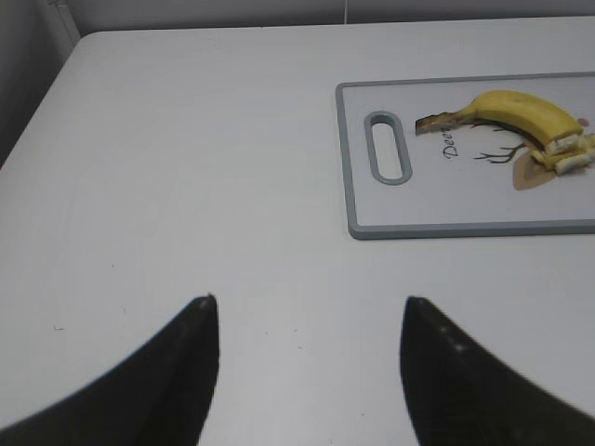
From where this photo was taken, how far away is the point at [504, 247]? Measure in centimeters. Approx. 39.5 centimeters.
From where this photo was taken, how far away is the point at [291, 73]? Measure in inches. Approx. 22.9 inches.
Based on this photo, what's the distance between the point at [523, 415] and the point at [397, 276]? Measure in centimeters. Approx. 31.7 centimeters.
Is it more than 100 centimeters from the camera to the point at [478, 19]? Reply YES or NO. NO.
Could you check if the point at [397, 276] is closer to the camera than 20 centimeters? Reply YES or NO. NO.
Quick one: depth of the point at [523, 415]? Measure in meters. Approx. 0.069 meters.
